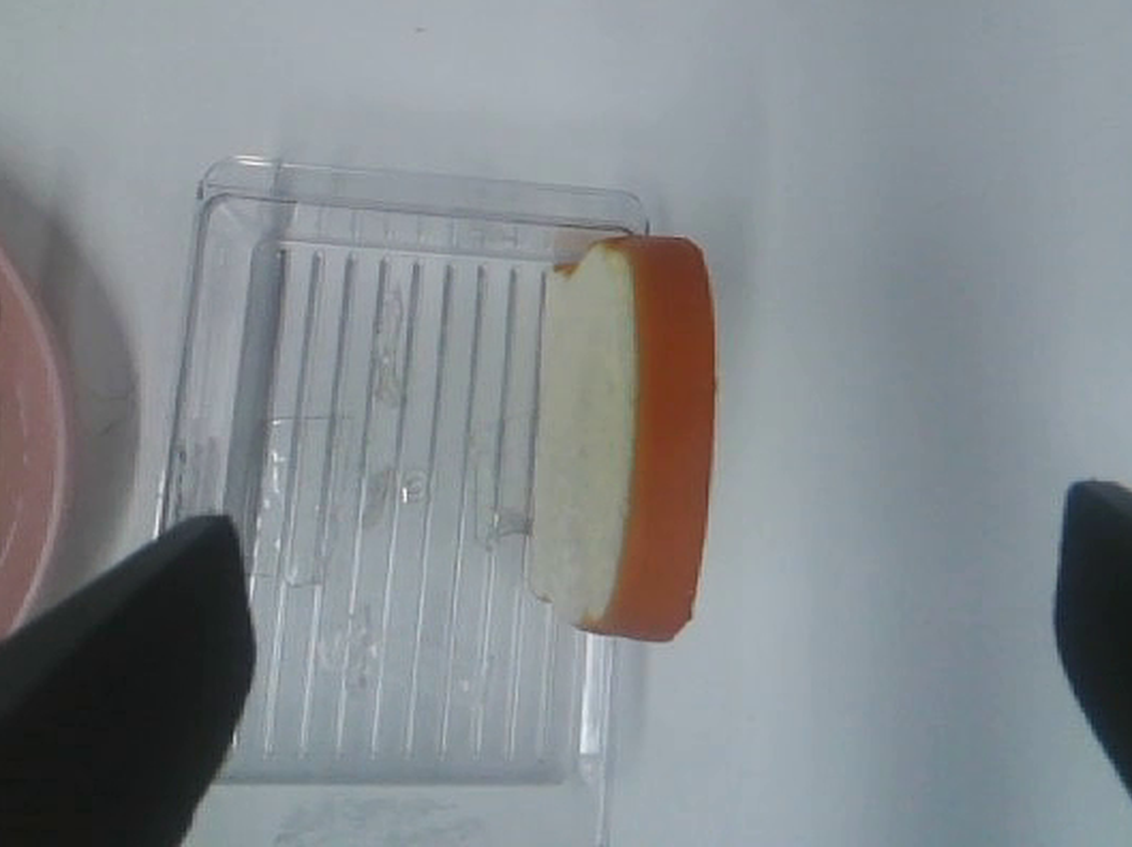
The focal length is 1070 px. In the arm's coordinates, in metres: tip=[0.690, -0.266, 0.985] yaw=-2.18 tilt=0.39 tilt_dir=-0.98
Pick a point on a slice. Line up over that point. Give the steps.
Slice: pixel (628, 366)
Spot straight below the gripper: (514, 380)
Offset right in the picture ≈ 0.018 m
Offset up in the picture ≈ 0.014 m
Picture right, in the arm's axes = (cos(yaw), sin(yaw)) = (cos(-2.18), sin(-2.18)) = (-0.572, -0.820)
Picture up, in the arm's axes = (-sin(yaw), cos(yaw)) = (0.820, -0.572)
Move = offset right * picture right + offset up * picture up = 0.018 * (-0.572, -0.820) + 0.014 * (0.820, -0.572) = (0.001, -0.023) m
Target = tip + move = (0.690, -0.266) + (0.001, -0.023) = (0.691, -0.289) m
Length of the move = sqrt(0.001^2 + (-0.023)^2) = 0.023 m
Lined up to begin with (within 0.02 m)? 0.023 >= 0.02, so no
